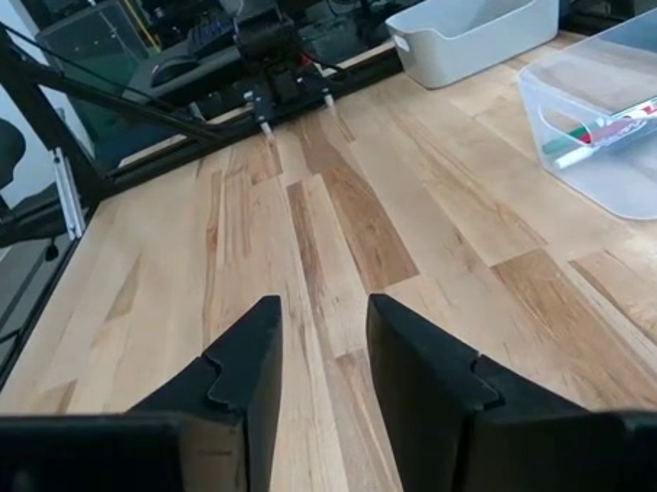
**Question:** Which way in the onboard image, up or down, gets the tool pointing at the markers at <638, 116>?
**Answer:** Up

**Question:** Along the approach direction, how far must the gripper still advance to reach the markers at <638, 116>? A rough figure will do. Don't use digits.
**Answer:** Two hundred ninety-three millimetres

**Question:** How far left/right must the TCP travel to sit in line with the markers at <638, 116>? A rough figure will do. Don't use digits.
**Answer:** Right: two hundred seventy-six millimetres

